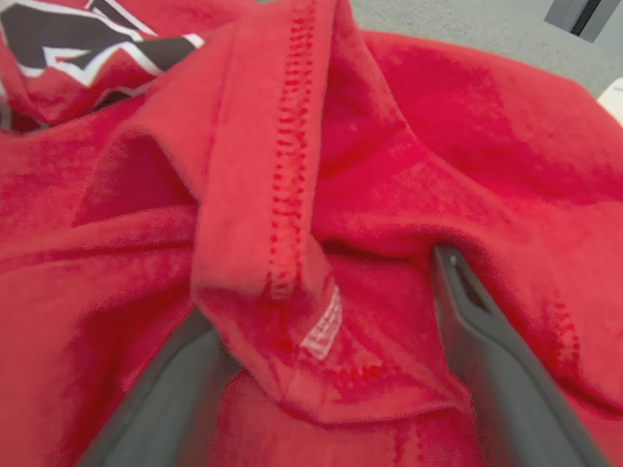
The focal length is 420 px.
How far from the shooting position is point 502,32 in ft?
0.673

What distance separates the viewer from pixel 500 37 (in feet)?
0.660

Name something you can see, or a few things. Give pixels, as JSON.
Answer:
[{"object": "hem", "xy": [267, 210]}]

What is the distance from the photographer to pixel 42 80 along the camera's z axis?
115 millimetres

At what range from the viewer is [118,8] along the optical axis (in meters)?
0.145

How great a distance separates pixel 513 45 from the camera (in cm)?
19.9

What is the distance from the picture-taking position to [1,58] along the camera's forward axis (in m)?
0.111
